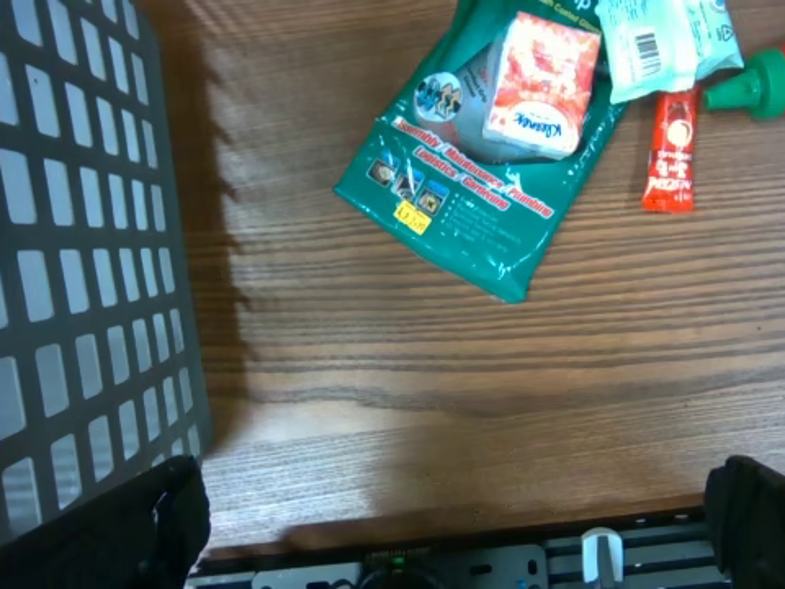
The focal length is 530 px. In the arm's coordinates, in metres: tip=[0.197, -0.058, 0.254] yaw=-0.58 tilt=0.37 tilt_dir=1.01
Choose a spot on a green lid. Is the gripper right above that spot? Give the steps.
Green lid: at (759, 89)
Spot straight below the gripper: (465, 312)
Offset right in the image ≈ 0.176 m
Offset up in the image ≈ 0.142 m
Image right, in the arm's axes = (cos(yaw), sin(yaw)) = (cos(-0.58), sin(-0.58)) = (0.836, -0.548)
Image up, in the arm's axes = (-sin(yaw), cos(yaw)) = (0.548, 0.836)
Move = offset right · image right + offset up · image up = 0.176 · (0.836, -0.548) + 0.142 · (0.548, 0.836) = (0.225, 0.022) m
New position = tip + move = (0.197, -0.058) + (0.225, 0.022) = (0.422, -0.036) m
Length of the move = √(0.225² + 0.022²) = 0.226 m
Lined up (within 0.02 m)? 0.226 ≥ 0.02, so no
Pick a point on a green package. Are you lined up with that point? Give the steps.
Green package: at (465, 193)
Spot straight below the gripper: (465, 312)
Offset right in the image ≈ 0.000 m
Offset up in the image ≈ 0.077 m
Image right, in the arm's axes = (cos(yaw), sin(yaw)) = (cos(-0.58), sin(-0.58)) = (0.836, -0.548)
Image up, in the arm's axes = (-sin(yaw), cos(yaw)) = (0.548, 0.836)
Move = offset right · image right + offset up · image up = 0.000 · (0.836, -0.548) + 0.077 · (0.548, 0.836) = (0.042, 0.064) m
New position = tip + move = (0.197, -0.058) + (0.042, 0.064) = (0.239, 0.006) m
Length of the move = √(0.042² + 0.064²) = 0.077 m
Lined up (within 0.02 m)? 0.077 ≥ 0.02, so no
